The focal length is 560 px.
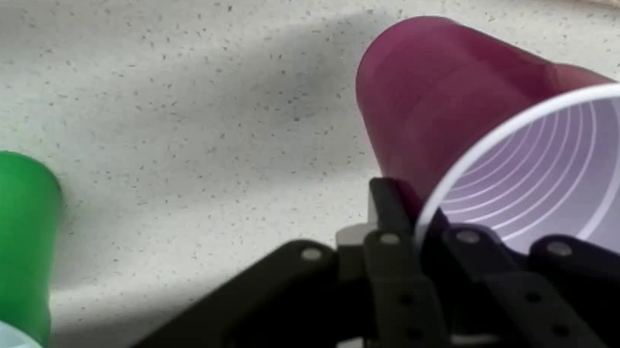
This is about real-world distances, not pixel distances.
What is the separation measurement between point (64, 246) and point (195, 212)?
9.5cm

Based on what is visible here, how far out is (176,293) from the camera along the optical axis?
434 millimetres

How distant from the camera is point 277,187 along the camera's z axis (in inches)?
14.59

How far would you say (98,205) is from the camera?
0.361 meters

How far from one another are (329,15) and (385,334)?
228mm

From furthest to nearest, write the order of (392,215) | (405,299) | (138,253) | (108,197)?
(138,253) → (108,197) → (392,215) → (405,299)

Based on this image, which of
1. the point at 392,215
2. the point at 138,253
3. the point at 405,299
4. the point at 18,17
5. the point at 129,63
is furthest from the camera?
the point at 138,253

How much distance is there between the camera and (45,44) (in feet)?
0.918

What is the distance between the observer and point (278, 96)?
1.053 feet

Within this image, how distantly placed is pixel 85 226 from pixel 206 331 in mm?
306

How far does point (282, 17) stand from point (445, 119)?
16.3 cm

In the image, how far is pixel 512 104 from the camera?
134 mm

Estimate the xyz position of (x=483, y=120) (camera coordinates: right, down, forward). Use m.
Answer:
(0.042, -0.013, 0.136)

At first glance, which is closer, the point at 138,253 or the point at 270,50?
the point at 270,50

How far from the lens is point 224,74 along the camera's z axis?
0.306 m

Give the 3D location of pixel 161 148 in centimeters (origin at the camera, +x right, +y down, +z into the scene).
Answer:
(-9.1, -1.6, 33.6)

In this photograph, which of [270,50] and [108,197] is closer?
[270,50]

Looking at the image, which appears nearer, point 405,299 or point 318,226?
point 405,299

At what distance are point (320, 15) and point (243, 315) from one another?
8.59 inches

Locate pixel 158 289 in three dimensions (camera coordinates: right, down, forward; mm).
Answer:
(-117, 89, 428)

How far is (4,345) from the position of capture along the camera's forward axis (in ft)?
0.875

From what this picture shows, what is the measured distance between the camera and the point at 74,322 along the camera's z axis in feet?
1.452

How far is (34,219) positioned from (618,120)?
10.38 inches
